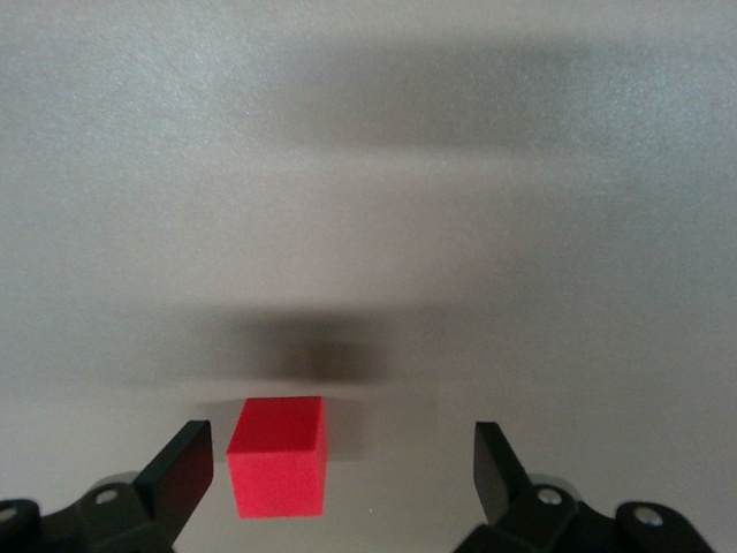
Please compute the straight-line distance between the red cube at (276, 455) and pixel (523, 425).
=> 112 millimeters.
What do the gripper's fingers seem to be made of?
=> They look like black plastic or painted metal, though the photo doesn't make it certain.
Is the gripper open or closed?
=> It's open.
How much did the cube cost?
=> I can't tell the cube's price from a photo.
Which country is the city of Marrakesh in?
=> Morocco
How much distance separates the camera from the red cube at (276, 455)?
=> 173 millimeters.
